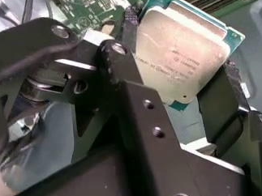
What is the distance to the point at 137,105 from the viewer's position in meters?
0.086

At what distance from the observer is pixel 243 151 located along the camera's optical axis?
0.350ft

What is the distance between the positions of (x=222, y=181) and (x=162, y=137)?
0.022 m

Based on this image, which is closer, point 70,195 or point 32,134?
point 70,195

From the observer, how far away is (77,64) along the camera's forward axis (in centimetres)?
10.6

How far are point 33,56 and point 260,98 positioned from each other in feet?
0.528

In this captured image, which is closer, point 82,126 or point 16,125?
point 82,126

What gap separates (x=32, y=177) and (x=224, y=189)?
9.74 inches

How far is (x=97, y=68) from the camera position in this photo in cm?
11.0

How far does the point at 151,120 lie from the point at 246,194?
3.3cm

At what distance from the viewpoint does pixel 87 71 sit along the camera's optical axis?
10.8cm

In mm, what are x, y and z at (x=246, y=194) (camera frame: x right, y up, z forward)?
(31, -26, 87)

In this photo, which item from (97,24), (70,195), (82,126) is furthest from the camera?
(97,24)

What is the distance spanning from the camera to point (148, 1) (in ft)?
0.443

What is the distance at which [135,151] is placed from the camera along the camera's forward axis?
7.5cm

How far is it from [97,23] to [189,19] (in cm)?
19.0

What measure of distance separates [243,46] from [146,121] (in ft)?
0.650

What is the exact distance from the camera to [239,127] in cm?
12.0

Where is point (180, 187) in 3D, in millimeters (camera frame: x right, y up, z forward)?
(10, -19, 68)

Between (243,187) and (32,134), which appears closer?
(243,187)

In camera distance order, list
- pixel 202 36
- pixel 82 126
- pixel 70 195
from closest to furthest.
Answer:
pixel 70 195 < pixel 82 126 < pixel 202 36

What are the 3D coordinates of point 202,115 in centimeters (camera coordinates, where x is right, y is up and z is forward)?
(3.3, -0.8, 14.9)

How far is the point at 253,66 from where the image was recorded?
9.07 inches
